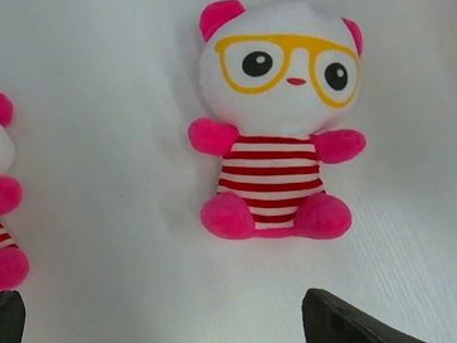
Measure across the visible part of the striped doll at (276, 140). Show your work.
Actual span ≈ 18.3 cm
Opposite edges: (275, 3), (278, 237)
Span in pixels = √((278 - 275)² + (237 - 3)²) = 234 px
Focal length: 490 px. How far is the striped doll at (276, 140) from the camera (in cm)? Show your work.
Distance = focal length × actual span / span in pixels = 490 × 18.3 / 234 = 38.3 cm
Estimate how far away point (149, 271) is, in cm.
44.2
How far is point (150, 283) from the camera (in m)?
0.44
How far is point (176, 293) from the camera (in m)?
0.44
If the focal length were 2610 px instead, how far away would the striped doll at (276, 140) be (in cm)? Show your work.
Distance = focal length × actual span / span in pixels = 2610 × 18.3 / 234 = 204.1 cm
